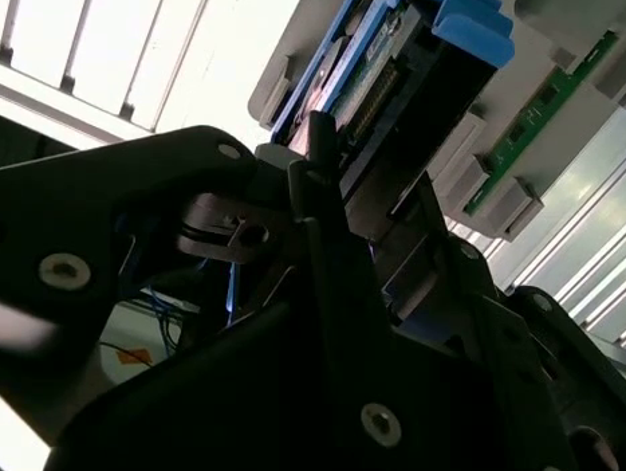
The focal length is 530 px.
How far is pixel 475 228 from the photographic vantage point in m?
0.38

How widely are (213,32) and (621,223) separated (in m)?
0.32

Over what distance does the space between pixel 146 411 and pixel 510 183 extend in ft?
1.10

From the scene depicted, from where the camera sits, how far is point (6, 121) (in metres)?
1.24

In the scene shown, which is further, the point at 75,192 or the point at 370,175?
the point at 370,175

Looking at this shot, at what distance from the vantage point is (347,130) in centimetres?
14.4

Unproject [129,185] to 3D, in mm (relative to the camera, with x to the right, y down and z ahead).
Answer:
(-31, -8, 90)

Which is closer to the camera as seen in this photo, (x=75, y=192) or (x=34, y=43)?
(x=75, y=192)

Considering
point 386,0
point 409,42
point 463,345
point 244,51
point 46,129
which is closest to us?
point 463,345

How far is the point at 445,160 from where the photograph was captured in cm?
34.4

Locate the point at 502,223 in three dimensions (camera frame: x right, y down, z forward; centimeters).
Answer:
(12.8, -0.8, 35.5)

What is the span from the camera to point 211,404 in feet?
0.23

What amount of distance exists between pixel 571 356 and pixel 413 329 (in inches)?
1.31

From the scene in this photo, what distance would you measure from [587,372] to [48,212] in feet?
0.34

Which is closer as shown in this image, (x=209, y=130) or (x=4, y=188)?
(x=4, y=188)

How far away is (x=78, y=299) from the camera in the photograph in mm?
68

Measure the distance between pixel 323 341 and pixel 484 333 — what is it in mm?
34

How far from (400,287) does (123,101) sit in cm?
27.7

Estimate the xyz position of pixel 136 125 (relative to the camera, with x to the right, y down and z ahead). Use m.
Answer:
(-0.118, -0.074, 0.353)

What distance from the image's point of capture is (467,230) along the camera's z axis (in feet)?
1.29

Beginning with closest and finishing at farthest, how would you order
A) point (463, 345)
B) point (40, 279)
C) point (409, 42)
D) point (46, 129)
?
1. point (40, 279)
2. point (463, 345)
3. point (409, 42)
4. point (46, 129)

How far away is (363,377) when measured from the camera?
7.4 centimetres

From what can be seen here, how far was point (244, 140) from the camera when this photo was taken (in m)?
0.36
